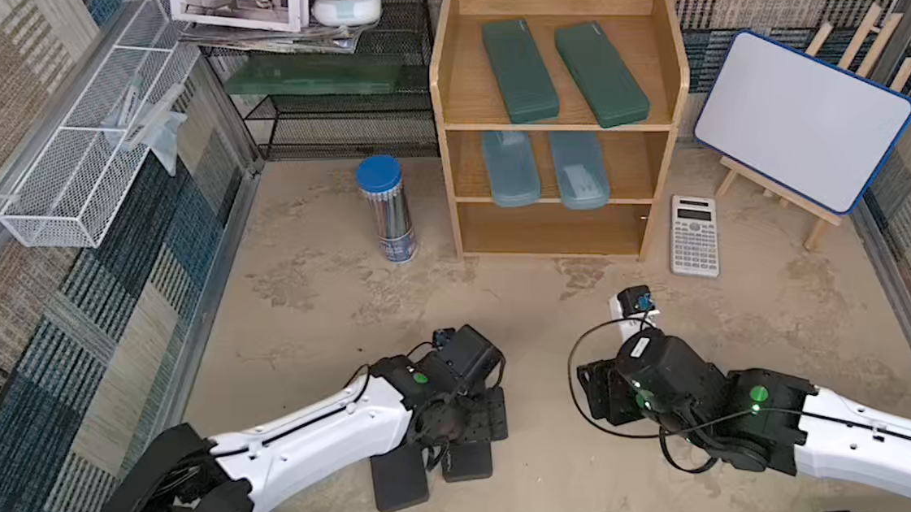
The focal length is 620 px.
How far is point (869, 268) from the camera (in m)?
1.063
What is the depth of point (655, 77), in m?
0.875
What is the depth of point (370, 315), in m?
1.005
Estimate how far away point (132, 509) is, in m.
0.439
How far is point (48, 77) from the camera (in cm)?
75.1
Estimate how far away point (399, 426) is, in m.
0.580
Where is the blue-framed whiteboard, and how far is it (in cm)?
(829, 132), 94.4 cm
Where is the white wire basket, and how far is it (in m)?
(68, 193), 0.718 m
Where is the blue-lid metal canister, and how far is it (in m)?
(379, 178), 0.920 m
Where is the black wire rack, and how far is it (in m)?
(279, 125), 1.186 m
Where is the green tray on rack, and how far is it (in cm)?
(259, 71), 101.2 cm
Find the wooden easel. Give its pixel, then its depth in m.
(900, 71), 0.909 m
